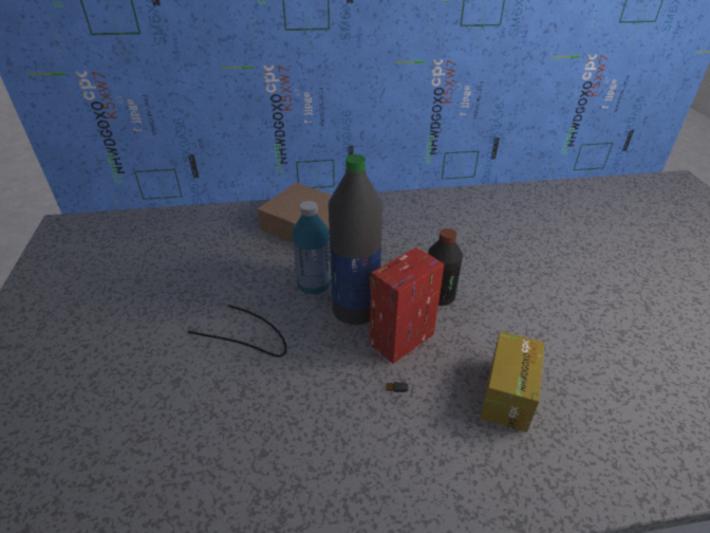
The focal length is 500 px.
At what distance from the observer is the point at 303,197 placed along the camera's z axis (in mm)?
1145

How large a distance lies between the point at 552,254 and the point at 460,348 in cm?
36.2

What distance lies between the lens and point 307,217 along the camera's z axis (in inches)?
34.99

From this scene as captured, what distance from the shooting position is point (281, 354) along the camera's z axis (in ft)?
2.805

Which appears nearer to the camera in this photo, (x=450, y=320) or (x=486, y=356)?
(x=486, y=356)

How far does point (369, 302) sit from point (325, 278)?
0.121 m

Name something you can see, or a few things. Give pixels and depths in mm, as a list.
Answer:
- bottle [312, 251]: 911 mm
- box [404, 302]: 765 mm

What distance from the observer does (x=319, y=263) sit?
0.934 metres

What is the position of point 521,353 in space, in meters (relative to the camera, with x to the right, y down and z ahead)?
(0.255, 0.134, 0.759)

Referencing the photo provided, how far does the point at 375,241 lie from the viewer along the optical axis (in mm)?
812

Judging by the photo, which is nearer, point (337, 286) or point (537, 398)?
point (537, 398)

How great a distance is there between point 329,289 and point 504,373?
0.392 m

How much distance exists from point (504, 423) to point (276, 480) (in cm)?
34.2

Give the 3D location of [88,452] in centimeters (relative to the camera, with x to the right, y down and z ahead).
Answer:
(-37.9, 26.3, 72.5)

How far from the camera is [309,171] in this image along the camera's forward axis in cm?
132.2

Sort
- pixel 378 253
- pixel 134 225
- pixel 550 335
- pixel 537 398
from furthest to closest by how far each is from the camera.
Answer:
pixel 134 225 → pixel 550 335 → pixel 378 253 → pixel 537 398

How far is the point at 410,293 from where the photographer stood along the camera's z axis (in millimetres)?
764

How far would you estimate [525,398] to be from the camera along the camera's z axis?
69.7cm
